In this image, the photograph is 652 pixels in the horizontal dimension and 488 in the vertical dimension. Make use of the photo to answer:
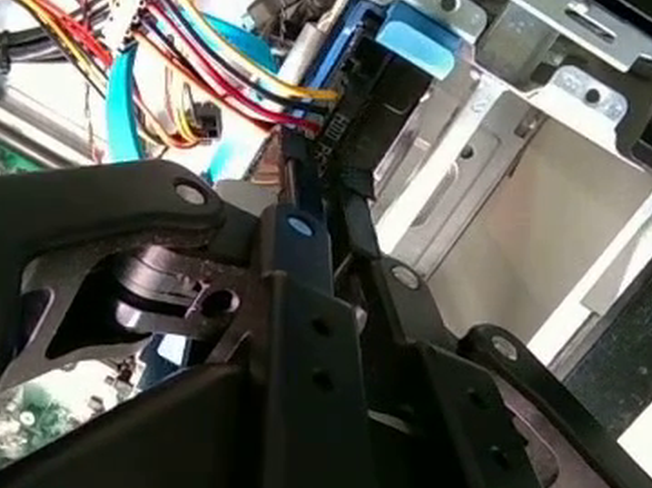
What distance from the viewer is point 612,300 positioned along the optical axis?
0.158 meters

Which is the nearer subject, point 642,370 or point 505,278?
point 642,370

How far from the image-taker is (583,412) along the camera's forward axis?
118 mm

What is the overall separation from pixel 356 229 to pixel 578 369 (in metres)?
0.060

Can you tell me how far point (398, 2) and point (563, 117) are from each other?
0.143 feet

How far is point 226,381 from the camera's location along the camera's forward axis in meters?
0.085

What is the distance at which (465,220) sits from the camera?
0.328 metres

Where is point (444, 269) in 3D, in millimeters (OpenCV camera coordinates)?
(52, 11, 326)

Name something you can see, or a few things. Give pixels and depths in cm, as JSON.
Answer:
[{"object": "disk", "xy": [364, 77], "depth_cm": 15.9}]

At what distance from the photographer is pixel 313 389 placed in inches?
3.23

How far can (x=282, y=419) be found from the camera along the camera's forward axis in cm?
7.5

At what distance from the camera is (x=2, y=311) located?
0.072 meters

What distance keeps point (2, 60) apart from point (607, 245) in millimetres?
208

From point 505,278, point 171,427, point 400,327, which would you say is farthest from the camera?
point 505,278

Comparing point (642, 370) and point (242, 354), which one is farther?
point (642, 370)

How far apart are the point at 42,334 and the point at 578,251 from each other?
5.23 inches

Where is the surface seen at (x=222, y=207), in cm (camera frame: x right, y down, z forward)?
(-1.7, -0.6, 11.6)

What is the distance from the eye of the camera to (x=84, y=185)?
3.83 inches
